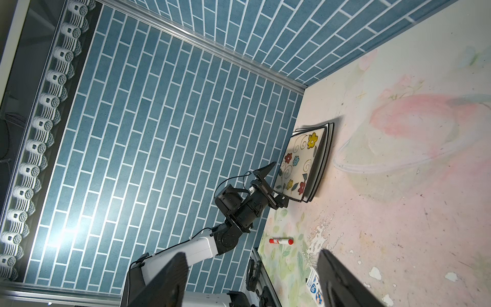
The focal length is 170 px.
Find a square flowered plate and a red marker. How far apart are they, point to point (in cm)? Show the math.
Square flowered plate: at (299, 157), depth ≈ 56.2 cm
Red marker: at (277, 241), depth ≈ 61.6 cm
Difference in the image plane ≈ 28.6 cm
Depth difference = 61.6 - 56.2 = 5.4 cm
Distance = √(difference in the image plane² + depth difference²) = √(28.6² + 5.4²) = 29.1 cm
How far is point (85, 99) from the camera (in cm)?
63.1
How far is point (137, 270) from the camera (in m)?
0.39
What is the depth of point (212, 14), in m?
0.56
